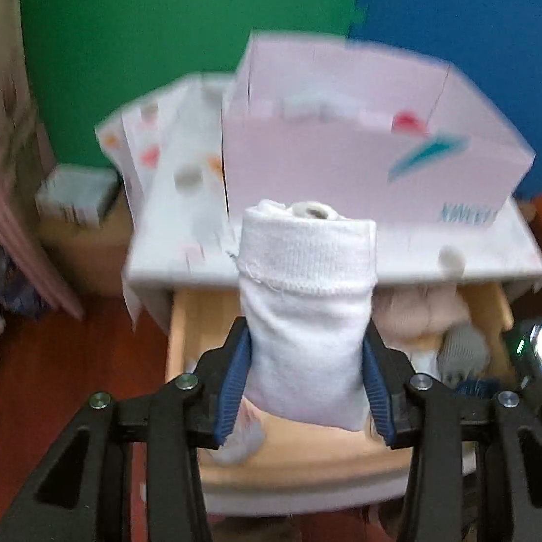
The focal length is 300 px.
estimated width of the white sock at pixel [306, 261] = 4.7 cm
camera-to-white sock at pixel [306, 261] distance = 9.7 cm
